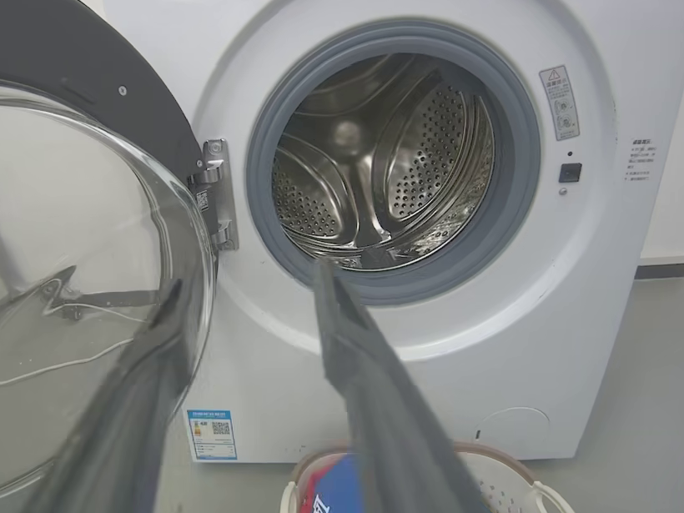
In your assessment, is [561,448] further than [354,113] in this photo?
No

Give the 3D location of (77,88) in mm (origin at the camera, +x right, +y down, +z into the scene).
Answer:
(-199, -128, 274)

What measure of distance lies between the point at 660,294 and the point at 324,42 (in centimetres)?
120.5

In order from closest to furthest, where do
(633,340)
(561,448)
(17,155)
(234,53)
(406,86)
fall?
(17,155), (234,53), (561,448), (406,86), (633,340)

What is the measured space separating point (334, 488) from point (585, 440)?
19.62 inches

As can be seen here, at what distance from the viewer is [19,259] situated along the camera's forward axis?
25.7cm

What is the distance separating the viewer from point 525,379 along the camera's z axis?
0.62 metres

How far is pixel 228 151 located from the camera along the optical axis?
1.545ft

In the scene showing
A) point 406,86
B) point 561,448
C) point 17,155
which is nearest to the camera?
point 17,155

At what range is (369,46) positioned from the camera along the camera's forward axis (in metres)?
0.44

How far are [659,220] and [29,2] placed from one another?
4.720 ft

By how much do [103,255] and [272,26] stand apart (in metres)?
0.30

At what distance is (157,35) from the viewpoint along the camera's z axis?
393 millimetres

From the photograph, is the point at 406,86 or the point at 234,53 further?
the point at 406,86

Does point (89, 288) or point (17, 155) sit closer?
point (17, 155)

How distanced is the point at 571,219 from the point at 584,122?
11.5cm

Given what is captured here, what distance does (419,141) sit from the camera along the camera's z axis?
86.8cm

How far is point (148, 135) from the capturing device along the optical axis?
1.114 feet

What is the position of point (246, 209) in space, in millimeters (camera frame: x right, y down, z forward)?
(-120, -59, 502)

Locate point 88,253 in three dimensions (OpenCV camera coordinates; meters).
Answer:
(-0.201, -0.002, 0.296)

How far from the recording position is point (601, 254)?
548mm

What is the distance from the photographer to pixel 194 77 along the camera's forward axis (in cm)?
41.5

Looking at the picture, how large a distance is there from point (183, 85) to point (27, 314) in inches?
11.08
